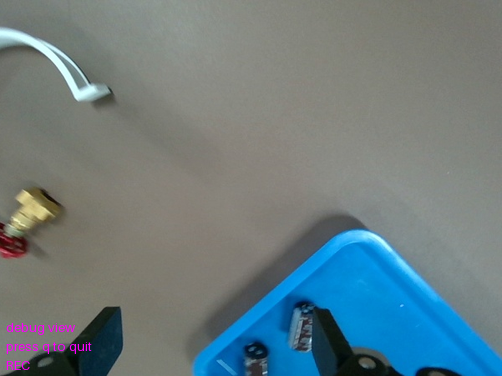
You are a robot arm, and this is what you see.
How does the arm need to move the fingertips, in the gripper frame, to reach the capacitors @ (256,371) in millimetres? Approximately 31 millimetres right, 141 millimetres down and 181 millimetres forward.
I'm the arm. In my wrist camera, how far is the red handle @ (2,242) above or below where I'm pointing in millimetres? Go 6 millimetres up.
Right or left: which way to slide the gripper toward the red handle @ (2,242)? The answer is left.
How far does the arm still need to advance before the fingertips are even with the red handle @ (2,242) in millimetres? Approximately 176 millimetres.
